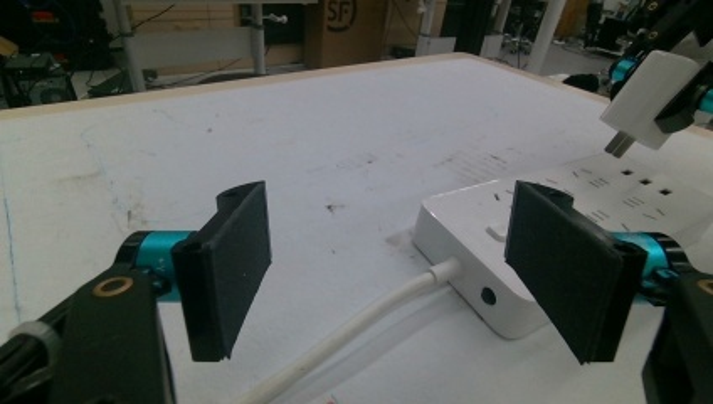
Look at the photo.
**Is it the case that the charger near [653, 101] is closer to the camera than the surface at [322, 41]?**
Yes

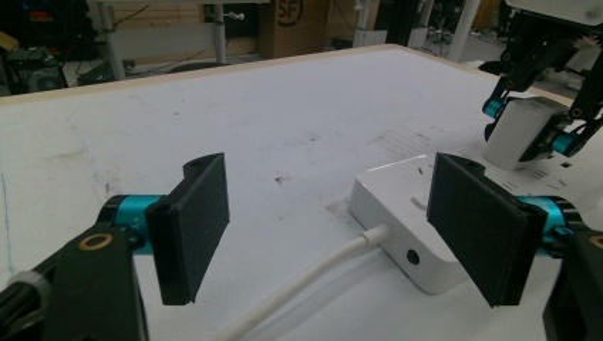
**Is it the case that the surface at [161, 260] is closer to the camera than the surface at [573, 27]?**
Yes

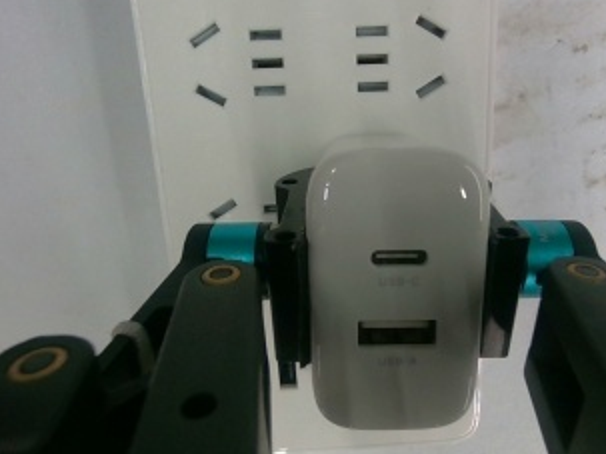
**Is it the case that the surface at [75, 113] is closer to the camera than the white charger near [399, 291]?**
No

